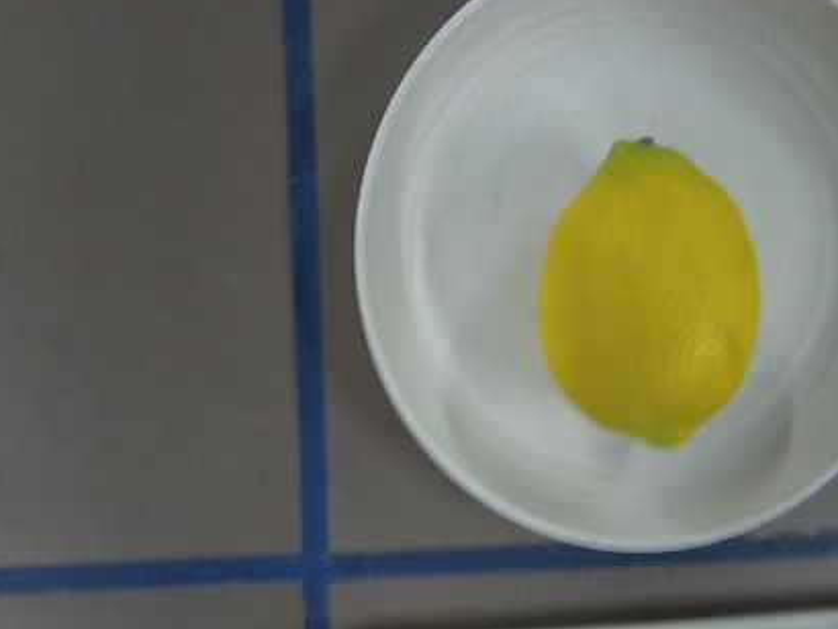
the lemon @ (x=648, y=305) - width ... 72 mm
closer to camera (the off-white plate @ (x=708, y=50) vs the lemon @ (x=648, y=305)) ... The lemon
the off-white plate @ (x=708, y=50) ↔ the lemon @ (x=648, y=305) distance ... 112 mm
